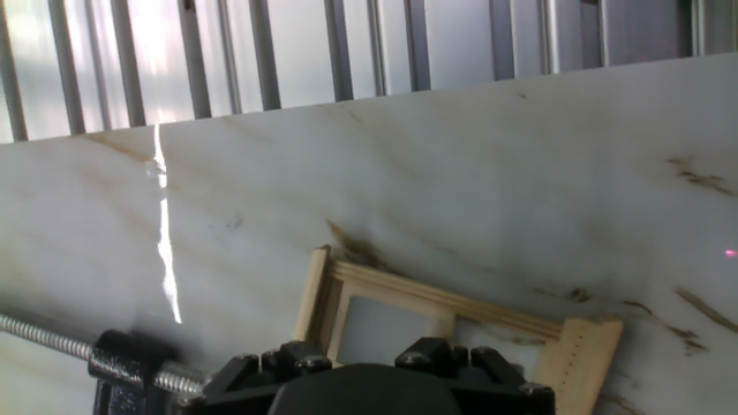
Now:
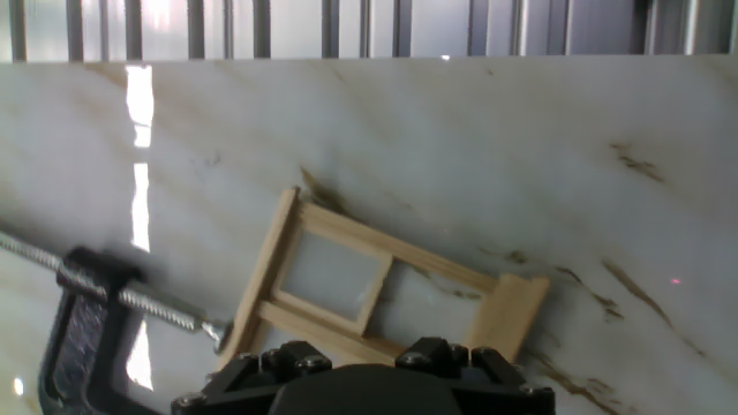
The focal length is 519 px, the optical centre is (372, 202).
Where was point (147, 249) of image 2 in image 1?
[179, 326]
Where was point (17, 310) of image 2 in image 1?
[53, 399]
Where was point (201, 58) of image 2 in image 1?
[208, 116]
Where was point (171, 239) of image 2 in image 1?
[200, 311]
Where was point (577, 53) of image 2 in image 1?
[617, 63]
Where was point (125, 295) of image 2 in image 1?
[161, 380]
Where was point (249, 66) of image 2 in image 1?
[260, 118]
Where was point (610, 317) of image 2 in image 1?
[692, 350]
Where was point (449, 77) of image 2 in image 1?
[477, 107]
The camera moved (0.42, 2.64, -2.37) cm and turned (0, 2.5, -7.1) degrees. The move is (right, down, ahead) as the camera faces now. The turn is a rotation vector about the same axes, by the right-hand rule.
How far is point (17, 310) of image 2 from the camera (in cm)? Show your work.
Same point in image 1: (53, 399)
Lens distortion: small
Without the rotation = (53, 399) rotated by (0, -2.5, 7.1) degrees = (-2, 361)
Shift in y = 361 - 310 = 51 px
Pixels from centre = 361 - 202 = 159 px
Depth = (focal length · move down - pixels from centre · move ahead) / shift = (519 · 2.64 - 159 · (-2.37)) / 51 = (1370.16 - (-376.83)) / 51 = 1746.99 / 51 = 34.3 cm
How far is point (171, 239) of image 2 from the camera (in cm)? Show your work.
Same point in image 1: (200, 311)
Lens distortion: small
Without the rotation = (200, 311) rotated by (0, -2.5, 7.1) degrees = (162, 289)
Shift in y = 289 - 239 = 50 px
Pixels from centre = 289 - 202 = 87 px
Depth = (focal length · move down - pixels from centre · move ahead) / shift = (519 · 2.64 - 87 · (-2.37)) / 50 = (1370.16 - (-206.19)) / 50 = 1576.35 / 50 = 31.5 cm
